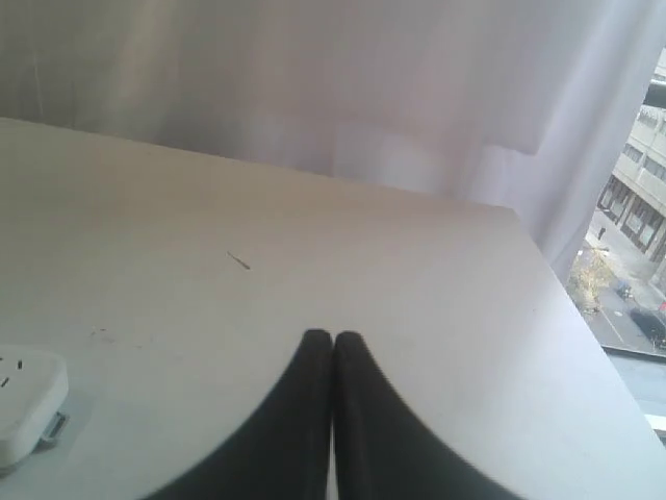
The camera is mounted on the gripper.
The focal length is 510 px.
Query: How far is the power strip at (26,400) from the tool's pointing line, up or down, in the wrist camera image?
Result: Down 0.112 meters.
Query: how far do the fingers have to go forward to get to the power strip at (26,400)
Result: Approx. 0.126 meters.
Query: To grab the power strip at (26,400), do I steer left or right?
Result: Left.
